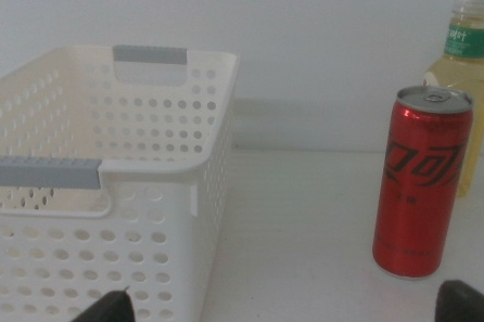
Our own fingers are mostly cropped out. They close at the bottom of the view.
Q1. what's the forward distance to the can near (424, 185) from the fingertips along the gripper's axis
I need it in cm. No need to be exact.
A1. 23cm

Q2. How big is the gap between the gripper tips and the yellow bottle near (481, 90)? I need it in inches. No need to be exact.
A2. 16in

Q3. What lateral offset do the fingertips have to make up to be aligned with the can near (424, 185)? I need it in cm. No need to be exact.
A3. 11cm to the right

